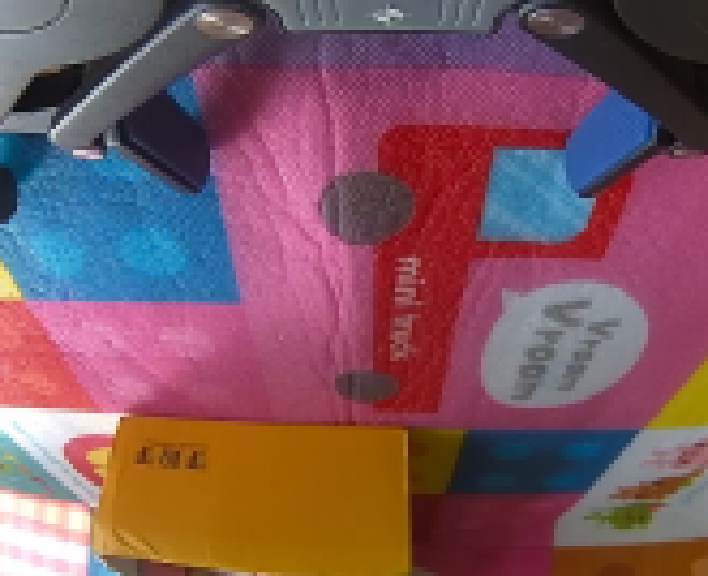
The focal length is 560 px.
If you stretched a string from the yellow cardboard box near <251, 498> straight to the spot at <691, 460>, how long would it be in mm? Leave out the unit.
283

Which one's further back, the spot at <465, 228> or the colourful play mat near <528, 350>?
colourful play mat near <528, 350>

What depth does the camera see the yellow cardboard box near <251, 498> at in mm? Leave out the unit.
250

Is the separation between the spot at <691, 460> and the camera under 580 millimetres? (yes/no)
Yes

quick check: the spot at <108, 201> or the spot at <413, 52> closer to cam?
spot at <413, 52>

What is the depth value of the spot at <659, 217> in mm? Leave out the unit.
160

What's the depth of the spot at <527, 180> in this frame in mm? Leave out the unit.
157

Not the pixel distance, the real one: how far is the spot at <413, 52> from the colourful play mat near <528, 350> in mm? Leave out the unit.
138

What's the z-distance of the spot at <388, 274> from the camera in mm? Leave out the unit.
191

